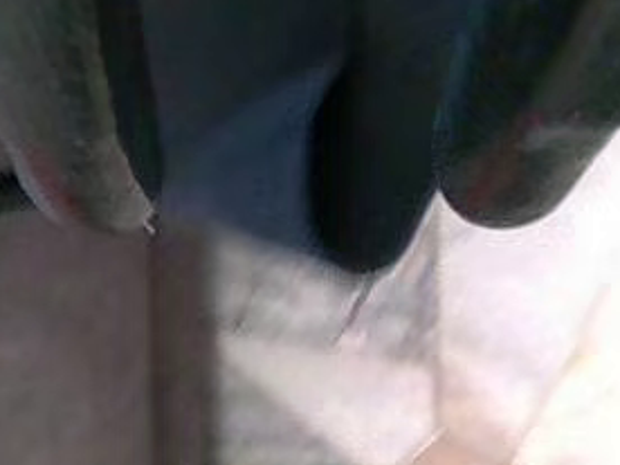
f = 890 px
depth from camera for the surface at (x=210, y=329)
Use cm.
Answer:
The surface at (x=210, y=329) appears at a camera distance of 99.6 cm.
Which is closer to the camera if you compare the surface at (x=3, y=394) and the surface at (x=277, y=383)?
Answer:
Looking at the surface at (x=3, y=394) and the surface at (x=277, y=383), what sits nearer the lens is the surface at (x=3, y=394).
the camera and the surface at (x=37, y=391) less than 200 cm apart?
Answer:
yes
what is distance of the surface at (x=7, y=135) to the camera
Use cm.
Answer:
The depth of the surface at (x=7, y=135) is 7.3 cm.
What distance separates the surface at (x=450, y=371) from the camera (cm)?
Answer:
The camera sees the surface at (x=450, y=371) at a depth of 92.1 cm.
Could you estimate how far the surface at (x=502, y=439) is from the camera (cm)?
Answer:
The distance from the camera to the surface at (x=502, y=439) is 91.8 cm.
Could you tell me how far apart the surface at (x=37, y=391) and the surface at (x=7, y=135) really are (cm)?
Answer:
The distance separating the surface at (x=37, y=391) and the surface at (x=7, y=135) is roughly 63.4 cm.
